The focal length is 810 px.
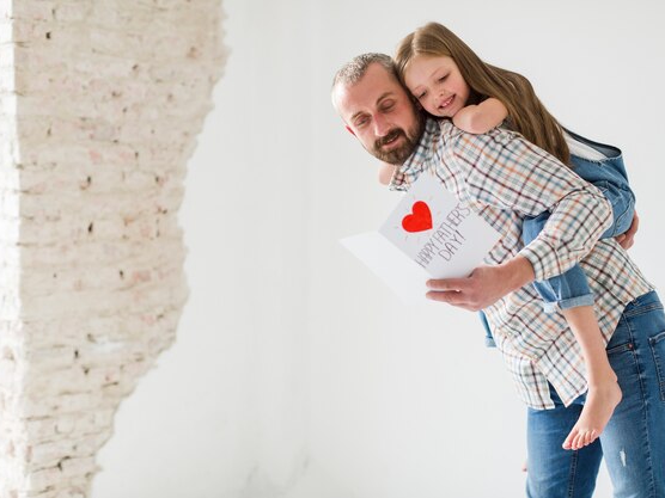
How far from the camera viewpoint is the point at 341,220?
3.09 m

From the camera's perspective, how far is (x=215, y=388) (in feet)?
10.1

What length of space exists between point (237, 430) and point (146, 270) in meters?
0.79

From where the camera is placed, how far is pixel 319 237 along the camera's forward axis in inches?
126

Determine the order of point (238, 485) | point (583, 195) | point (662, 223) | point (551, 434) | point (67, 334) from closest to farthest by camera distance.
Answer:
point (583, 195) → point (551, 434) → point (662, 223) → point (67, 334) → point (238, 485)

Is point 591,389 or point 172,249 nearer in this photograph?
point 591,389

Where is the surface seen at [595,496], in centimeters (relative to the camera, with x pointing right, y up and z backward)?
(77, -73, -237)

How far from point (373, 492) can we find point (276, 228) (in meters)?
1.09

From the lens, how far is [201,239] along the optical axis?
2.97 m

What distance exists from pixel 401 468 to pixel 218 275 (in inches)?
39.0

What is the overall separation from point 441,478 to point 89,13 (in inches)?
76.6

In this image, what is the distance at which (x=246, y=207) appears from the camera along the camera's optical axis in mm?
3129

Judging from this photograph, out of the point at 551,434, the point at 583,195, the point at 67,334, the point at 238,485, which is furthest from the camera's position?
the point at 238,485

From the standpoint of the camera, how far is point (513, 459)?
101 inches

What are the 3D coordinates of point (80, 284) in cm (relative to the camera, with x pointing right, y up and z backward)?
(-80, -11, -258)

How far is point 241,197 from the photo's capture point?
310 centimetres

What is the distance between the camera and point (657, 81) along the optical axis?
7.08 ft

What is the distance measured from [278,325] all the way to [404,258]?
5.88 feet

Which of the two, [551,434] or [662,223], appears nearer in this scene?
[551,434]

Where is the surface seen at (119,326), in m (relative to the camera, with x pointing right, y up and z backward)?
(-0.71, -0.26, -2.70)

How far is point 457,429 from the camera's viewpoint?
274 centimetres

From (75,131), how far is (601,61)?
1.59 meters
